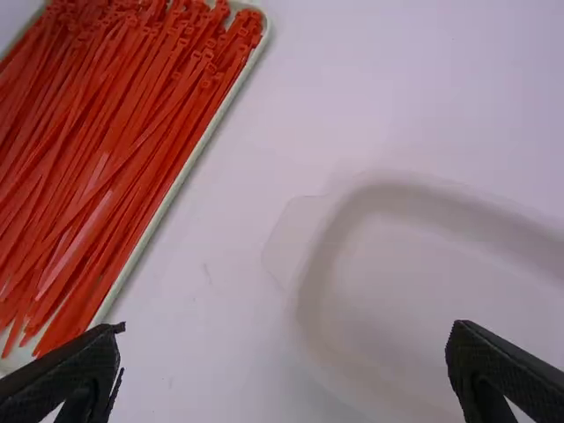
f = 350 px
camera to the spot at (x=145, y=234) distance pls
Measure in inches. About 10.5 in
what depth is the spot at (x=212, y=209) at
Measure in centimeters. About 28.0 cm
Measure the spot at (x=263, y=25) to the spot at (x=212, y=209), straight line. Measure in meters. About 0.190 m
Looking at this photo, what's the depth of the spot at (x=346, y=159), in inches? About 11.0 in
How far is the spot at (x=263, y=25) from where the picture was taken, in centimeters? About 33.2 cm
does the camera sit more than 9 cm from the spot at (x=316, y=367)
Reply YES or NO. YES
